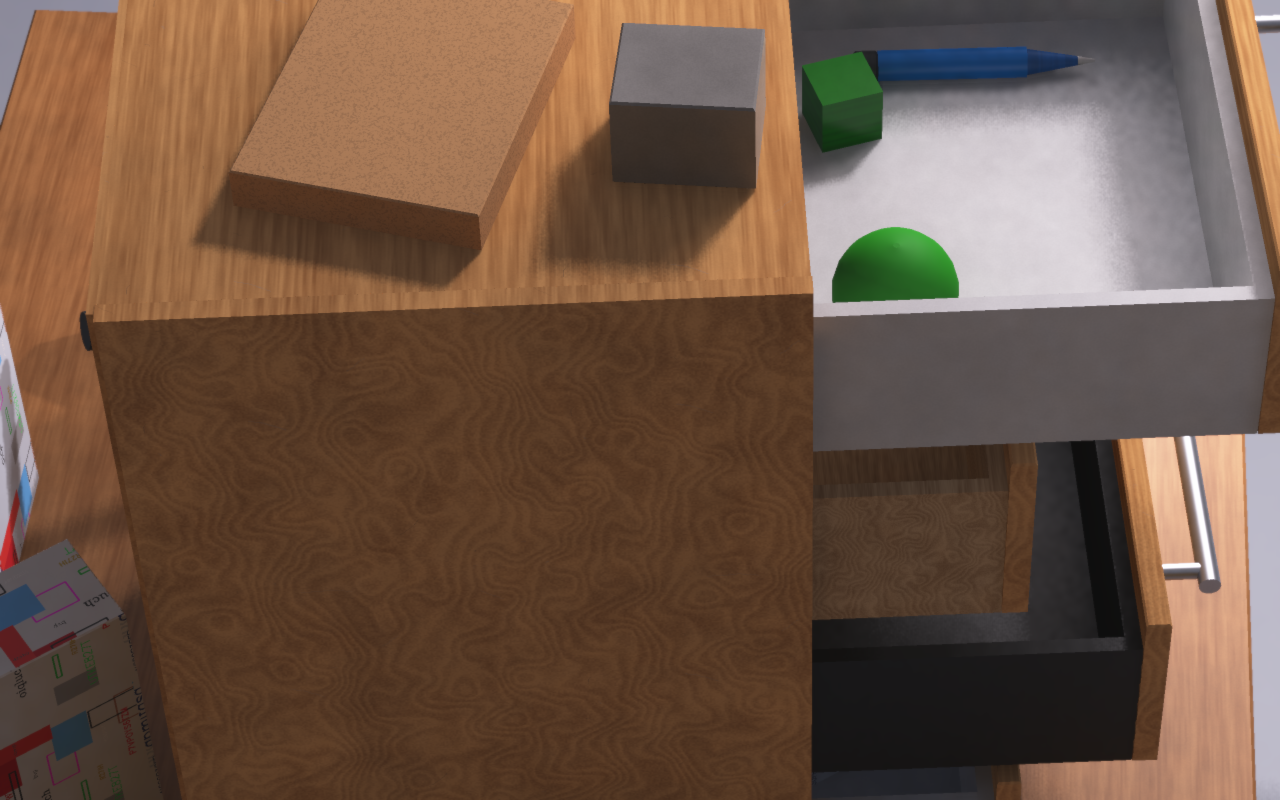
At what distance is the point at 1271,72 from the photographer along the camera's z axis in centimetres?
347.2

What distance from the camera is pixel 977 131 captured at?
1.771 m

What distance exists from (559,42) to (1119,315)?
0.271 metres

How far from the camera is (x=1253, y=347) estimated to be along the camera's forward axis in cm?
159.7

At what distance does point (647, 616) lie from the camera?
1.691 m

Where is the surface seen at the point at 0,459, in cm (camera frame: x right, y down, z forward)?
(-34.8, 3.2, 203.1)

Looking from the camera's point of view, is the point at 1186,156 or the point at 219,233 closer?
the point at 219,233

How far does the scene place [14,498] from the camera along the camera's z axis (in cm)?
206.6

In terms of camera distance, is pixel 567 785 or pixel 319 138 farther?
pixel 567 785

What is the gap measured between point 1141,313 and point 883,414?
12.2cm

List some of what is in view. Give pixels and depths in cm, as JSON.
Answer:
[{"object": "block", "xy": [688, 105], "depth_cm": 155.5}, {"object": "marker", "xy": [965, 63], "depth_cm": 178.6}]

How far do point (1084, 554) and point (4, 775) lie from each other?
55.4cm

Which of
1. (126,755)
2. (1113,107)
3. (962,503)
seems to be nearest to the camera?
(962,503)

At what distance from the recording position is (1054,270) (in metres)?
1.706

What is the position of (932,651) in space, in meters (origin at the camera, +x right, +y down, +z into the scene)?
(0.137, 0.118, 1.748)

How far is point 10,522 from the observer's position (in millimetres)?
2058

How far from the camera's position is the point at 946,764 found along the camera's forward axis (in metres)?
1.805

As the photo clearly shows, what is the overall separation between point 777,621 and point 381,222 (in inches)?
10.86
